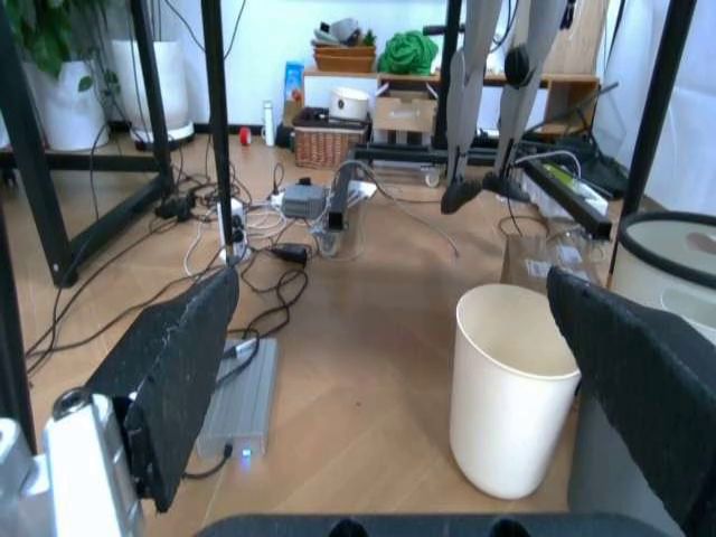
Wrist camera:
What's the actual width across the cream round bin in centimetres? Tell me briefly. Edge to edge, the cream round bin spans 19.6 centimetres.
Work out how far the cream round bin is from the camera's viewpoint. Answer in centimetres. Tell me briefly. In this image, the depth of the cream round bin is roughly 55.5 centimetres.
